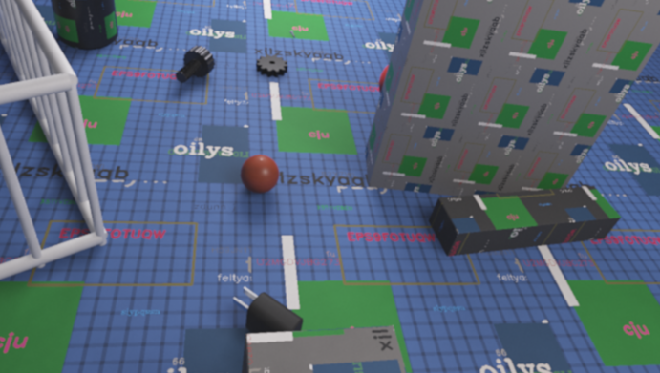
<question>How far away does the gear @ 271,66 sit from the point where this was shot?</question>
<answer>Approx. 0.703 meters.</answer>
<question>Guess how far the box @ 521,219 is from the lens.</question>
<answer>Approx. 0.524 meters.</answer>
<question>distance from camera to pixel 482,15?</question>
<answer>Approx. 0.439 meters.</answer>
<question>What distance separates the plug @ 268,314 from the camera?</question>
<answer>Approx. 0.402 meters.</answer>
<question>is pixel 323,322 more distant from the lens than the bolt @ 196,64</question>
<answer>No.</answer>
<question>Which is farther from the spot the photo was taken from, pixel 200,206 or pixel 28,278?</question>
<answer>Pixel 200,206.</answer>
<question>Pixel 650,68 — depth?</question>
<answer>Approx. 0.909 meters.</answer>
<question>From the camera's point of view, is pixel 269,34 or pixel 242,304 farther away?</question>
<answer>Pixel 269,34.</answer>
